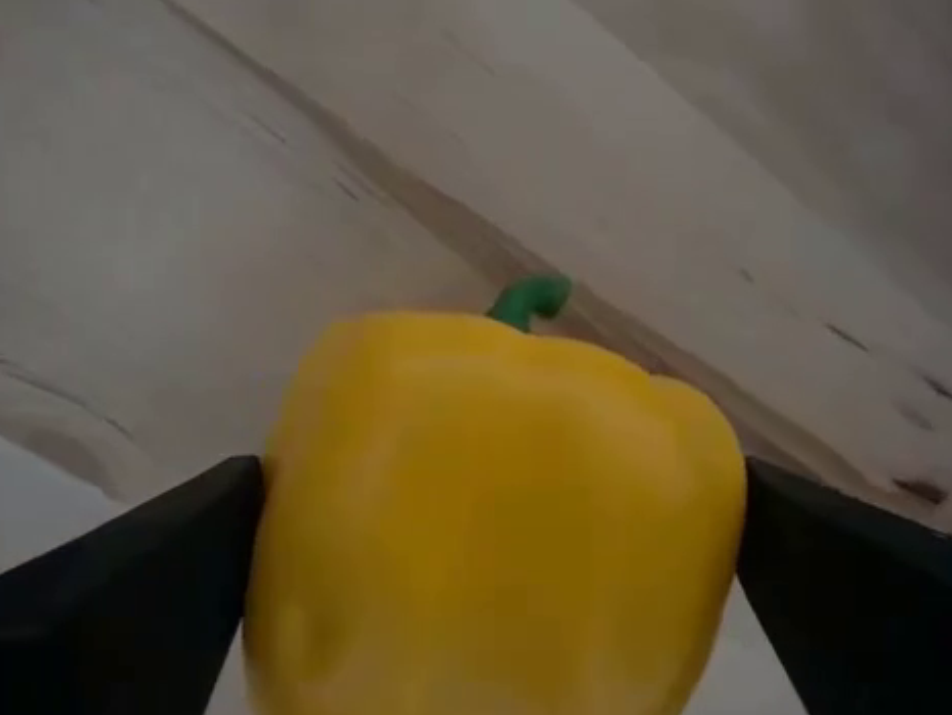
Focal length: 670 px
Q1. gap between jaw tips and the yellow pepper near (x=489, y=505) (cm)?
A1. 3 centimeters

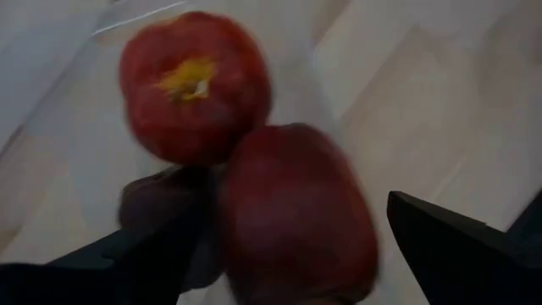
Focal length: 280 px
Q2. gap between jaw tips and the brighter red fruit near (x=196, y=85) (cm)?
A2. 7 centimeters

